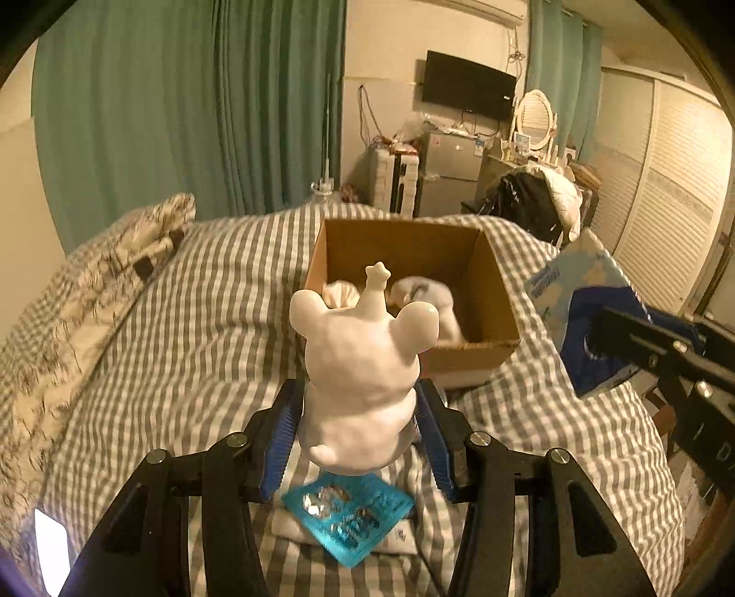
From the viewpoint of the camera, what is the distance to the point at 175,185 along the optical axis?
1183mm

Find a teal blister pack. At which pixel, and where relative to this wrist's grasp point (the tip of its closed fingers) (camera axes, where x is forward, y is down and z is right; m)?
(349, 519), offset (0.027, 0.106, -0.005)

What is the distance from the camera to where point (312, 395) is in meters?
0.098

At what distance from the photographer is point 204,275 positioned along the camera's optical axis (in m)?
0.366

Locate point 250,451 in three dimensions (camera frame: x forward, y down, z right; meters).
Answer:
(0.071, 0.039, -0.031)

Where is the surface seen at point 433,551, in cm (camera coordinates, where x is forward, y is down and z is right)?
(15.5, 18.3, 5.9)

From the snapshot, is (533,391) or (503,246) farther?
(503,246)

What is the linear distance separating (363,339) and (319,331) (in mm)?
16

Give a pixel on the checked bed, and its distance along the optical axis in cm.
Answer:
(183, 331), 33.5 cm

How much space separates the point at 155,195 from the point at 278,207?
3.850ft

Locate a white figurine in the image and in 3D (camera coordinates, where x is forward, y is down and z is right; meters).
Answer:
(363,381), at (0.087, 0.021, 0.002)

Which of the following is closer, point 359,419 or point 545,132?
point 359,419

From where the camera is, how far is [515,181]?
103.1 cm

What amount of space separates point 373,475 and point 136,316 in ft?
1.317

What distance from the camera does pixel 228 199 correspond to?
197.5 cm

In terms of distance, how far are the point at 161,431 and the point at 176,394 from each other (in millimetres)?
56

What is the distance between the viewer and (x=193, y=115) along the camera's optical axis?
1.203 metres

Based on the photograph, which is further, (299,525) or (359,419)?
(299,525)

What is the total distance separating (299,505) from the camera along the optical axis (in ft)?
0.509

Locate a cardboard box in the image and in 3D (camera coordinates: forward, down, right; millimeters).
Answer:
[499, 317], at (292, 3, 161)

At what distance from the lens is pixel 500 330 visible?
287 mm
